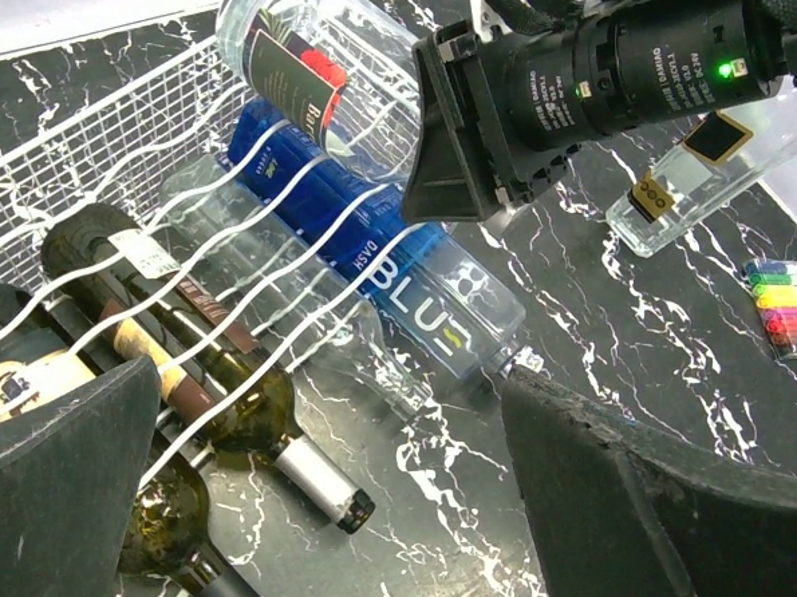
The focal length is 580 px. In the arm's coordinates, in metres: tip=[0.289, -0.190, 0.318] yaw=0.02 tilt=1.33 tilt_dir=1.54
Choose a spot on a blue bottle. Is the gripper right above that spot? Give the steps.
Blue bottle: pixel (430, 287)
Where the gripper would land: (251, 502)
Offset right in the picture ≈ 0.120 m
Offset up in the picture ≈ 0.151 m
Picture right, in the arm's axes = (cos(yaw), sin(yaw)) = (cos(0.02), sin(0.02)) = (1.000, 0.020)
Picture up, in the arm's axes = (-sin(yaw), cos(yaw)) = (-0.020, 1.000)
Move = offset right × picture right + offset up × picture up = 0.120 × (1.000, 0.020) + 0.151 × (-0.020, 1.000) = (0.117, 0.153) m
Goal = tip + move = (0.289, -0.190) + (0.117, 0.153) = (0.406, -0.037) m
Length of the move = √(0.117² + 0.153²) = 0.193 m
Lined up (within 0.02 m)? 0.193 ≥ 0.02, so no
